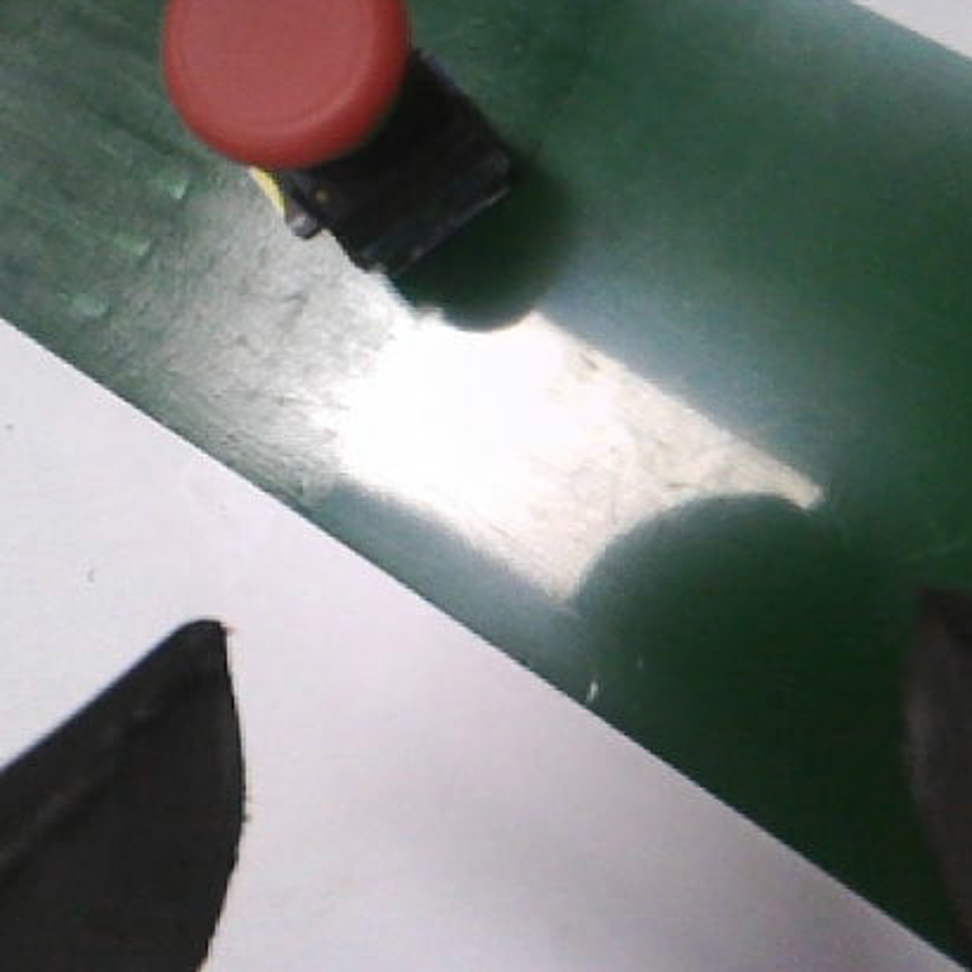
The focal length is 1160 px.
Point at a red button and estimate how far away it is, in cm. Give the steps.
Pixel: (287, 27)
Endpoints: (164, 42), (407, 42)
Size in the image = 407 − 164 = 243 px
Real size ≈ 3.6 cm
Distance = focal length × real size / size in the image = 1160 × 3.6 / 243 = 17.2 cm
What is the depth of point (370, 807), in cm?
30.3
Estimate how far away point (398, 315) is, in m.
0.244
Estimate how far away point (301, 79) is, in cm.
16.9
